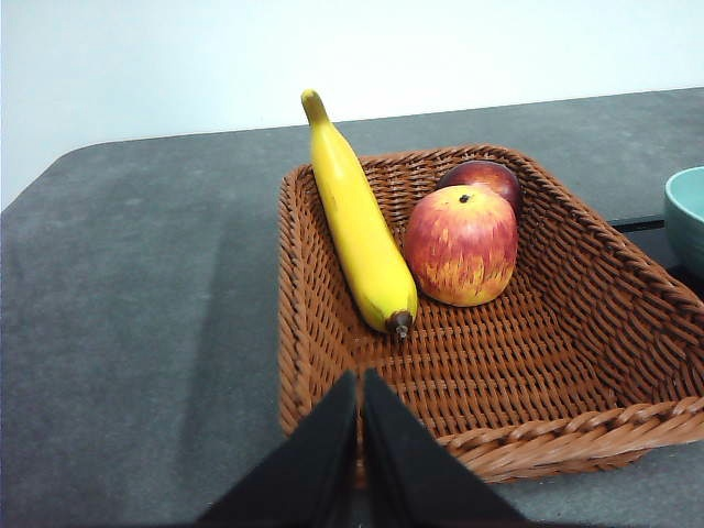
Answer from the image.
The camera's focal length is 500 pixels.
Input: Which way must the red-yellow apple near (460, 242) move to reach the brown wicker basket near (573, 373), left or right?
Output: Right.
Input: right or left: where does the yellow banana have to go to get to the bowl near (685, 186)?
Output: Right.
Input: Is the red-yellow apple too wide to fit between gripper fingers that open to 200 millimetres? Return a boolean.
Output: False
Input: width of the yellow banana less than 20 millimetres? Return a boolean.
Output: False
